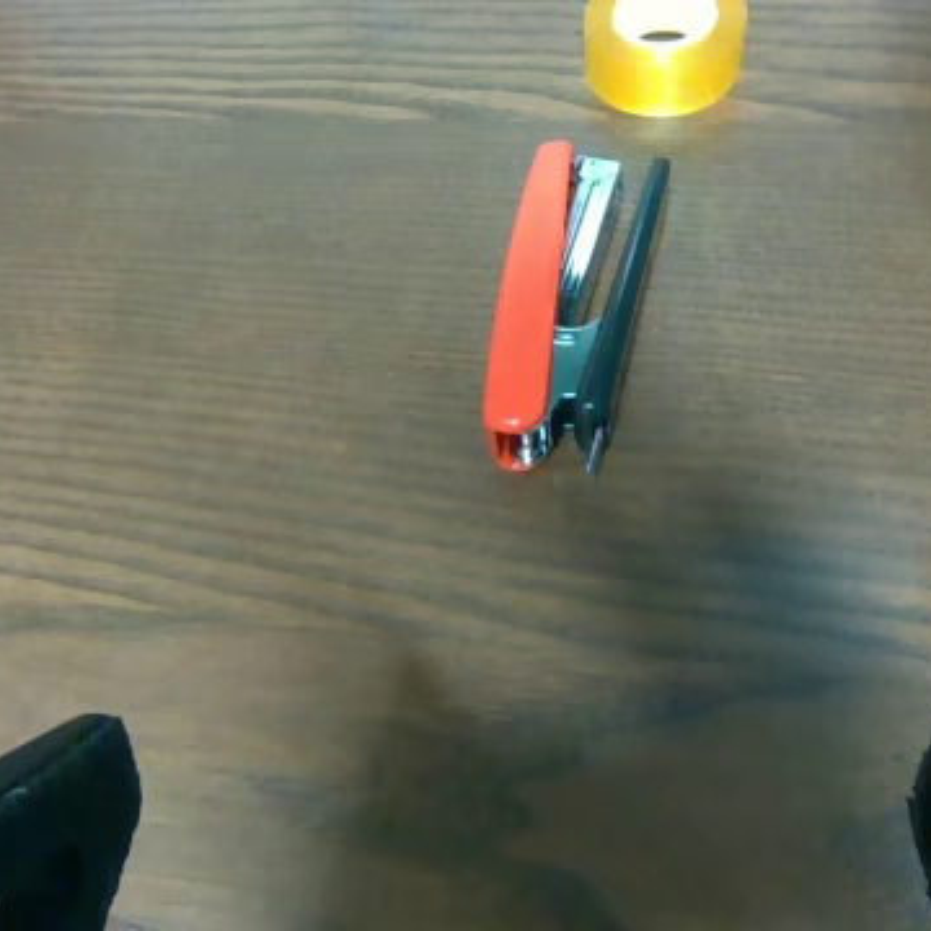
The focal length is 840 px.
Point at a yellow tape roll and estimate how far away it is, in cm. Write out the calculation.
Position in the image: (663, 42)
Opposite edges: (585, 58), (740, 58)
Size in pixels = 740 − 585 = 155 px
Physical size ≈ 5.0 cm
Depth = focal length × physical size / size in pixels = 840 × 5.0 / 155 = 27.1 cm
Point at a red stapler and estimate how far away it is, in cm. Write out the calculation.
Position in the image: (554, 353)
Opposite edges: (501, 294), (632, 324)
Size in pixels = √((632 − 501)² + (324 − 294)²) = 134 px
Physical size ≈ 3.5 cm
Depth = focal length × physical size / size in pixels = 840 × 3.5 / 134 = 21.9 cm
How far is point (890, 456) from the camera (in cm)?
20.4
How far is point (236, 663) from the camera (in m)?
0.195
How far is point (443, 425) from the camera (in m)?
0.222
